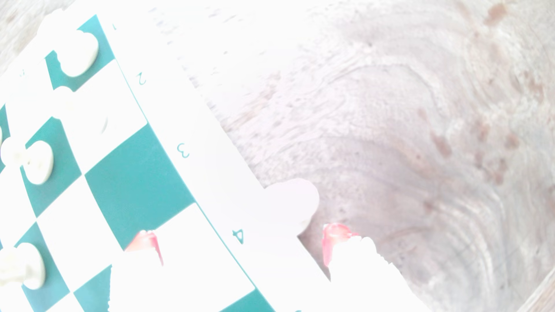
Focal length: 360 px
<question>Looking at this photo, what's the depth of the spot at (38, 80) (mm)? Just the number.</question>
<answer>131</answer>
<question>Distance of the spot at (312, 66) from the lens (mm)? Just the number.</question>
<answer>135</answer>
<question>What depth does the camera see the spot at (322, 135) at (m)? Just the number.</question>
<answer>0.130</answer>
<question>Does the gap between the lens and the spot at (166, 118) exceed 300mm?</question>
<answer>no</answer>
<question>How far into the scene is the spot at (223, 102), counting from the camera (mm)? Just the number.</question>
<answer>131</answer>
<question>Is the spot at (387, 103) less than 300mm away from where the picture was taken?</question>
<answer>yes</answer>
